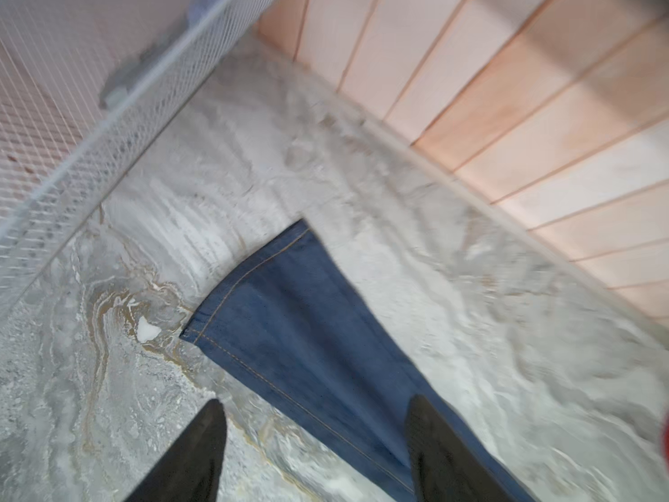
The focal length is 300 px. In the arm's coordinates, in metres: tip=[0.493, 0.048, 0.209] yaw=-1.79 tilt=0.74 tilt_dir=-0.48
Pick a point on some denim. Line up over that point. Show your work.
Denim: pixel (283, 324)
Spot straight below the gripper: (269, 350)
Error right in the image ≈ 0.013 m
Error up in the image ≈ 0.021 m
Image right, in the arm's axes = (cos(yaw), sin(yaw)) = (cos(-1.79), sin(-1.79)) = (-0.217, -0.976)
Image up, in the arm's axes = (-sin(yaw), cos(yaw)) = (0.976, -0.217)
Move = error right * image right + error up * image up = 0.013 * (-0.217, -0.976) + 0.021 * (0.976, -0.217) = (0.018, -0.017) m
Goal = tip + move = (0.493, 0.048) + (0.018, -0.017) = (0.511, 0.031) m
Length of the move = sqrt(0.018^2 + (-0.017)^2) = 0.025 m
Lined up before moving (within 0.02 m)? 0.025 >= 0.02, so no
